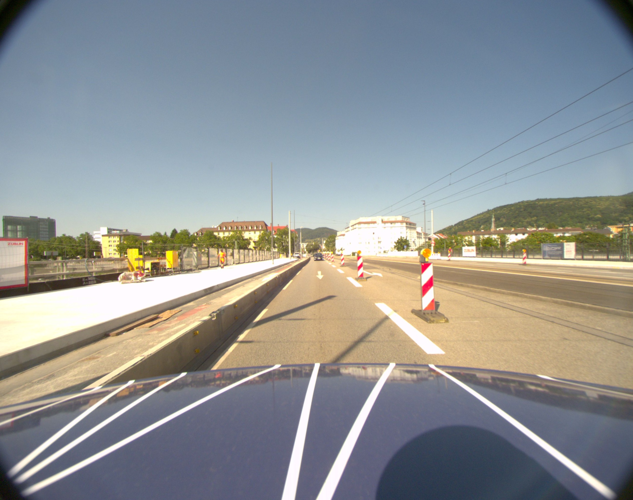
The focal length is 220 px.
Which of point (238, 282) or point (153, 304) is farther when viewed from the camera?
point (238, 282)

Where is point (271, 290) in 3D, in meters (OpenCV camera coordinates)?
(-1.73, 1.44, 8.40)

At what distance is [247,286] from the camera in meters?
11.0

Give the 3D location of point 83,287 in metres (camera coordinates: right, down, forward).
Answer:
(-10.59, 1.61, 10.06)

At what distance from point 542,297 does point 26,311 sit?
13937mm

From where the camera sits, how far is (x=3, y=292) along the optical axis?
7.47 metres

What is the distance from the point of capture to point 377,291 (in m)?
8.57

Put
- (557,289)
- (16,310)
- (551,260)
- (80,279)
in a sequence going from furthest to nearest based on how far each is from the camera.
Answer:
(551,260), (80,279), (557,289), (16,310)

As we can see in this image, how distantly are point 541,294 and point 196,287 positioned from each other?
12.4 metres

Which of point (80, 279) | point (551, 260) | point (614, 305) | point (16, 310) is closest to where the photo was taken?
point (614, 305)

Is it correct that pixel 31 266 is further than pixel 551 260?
No

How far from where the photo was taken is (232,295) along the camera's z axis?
8.88 metres

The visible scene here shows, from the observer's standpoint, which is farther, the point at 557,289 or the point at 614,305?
the point at 557,289

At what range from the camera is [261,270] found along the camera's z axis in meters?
18.6

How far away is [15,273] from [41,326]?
5.54 m

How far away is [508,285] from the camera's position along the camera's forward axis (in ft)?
27.6

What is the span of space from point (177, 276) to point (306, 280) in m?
8.10

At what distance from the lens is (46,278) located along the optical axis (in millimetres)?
8703

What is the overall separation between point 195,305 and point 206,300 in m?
0.79

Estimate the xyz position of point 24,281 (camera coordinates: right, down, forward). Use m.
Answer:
(-10.55, 1.03, 7.99)

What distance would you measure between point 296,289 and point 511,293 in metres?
7.46

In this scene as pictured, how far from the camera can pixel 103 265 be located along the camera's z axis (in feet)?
36.1

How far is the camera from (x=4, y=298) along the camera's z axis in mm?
7487
